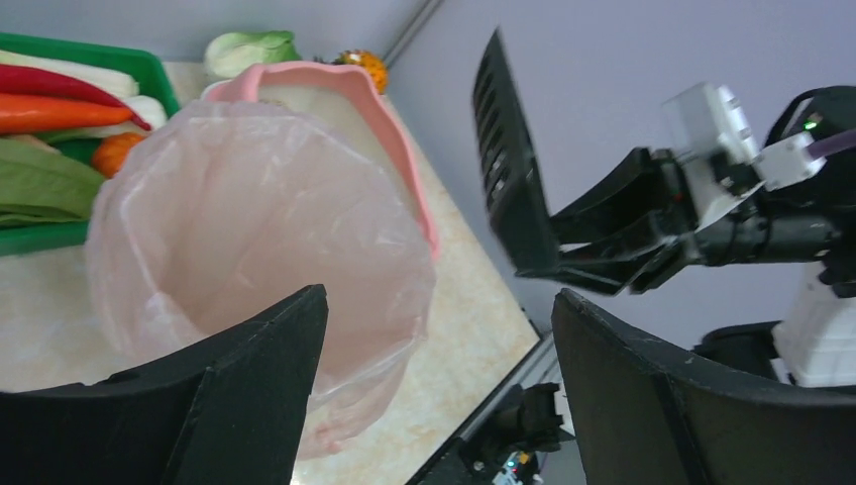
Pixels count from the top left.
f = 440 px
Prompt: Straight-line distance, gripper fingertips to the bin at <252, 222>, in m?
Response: ~0.290 meters

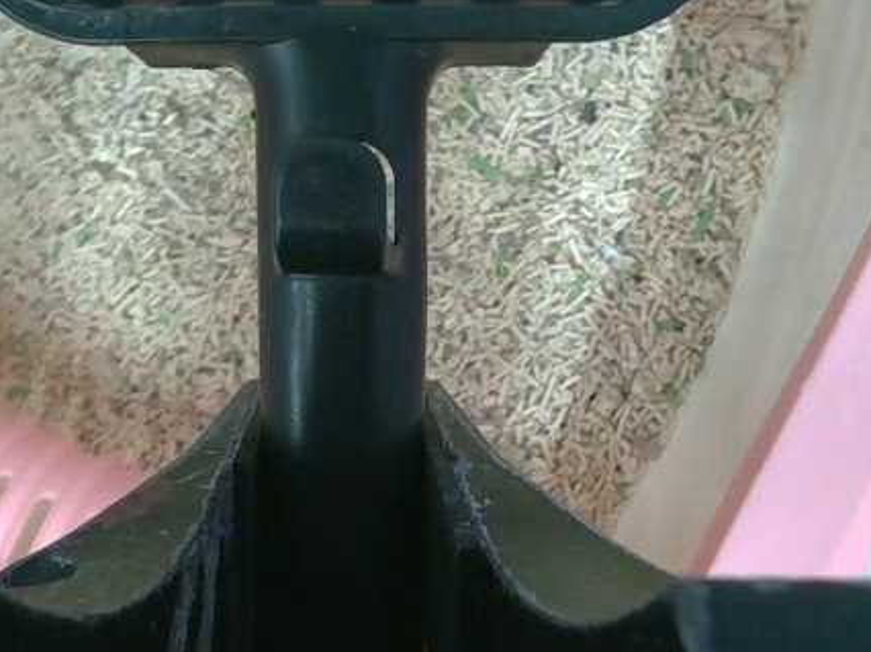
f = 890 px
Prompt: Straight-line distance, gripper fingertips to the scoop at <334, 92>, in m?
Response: ~0.057 meters

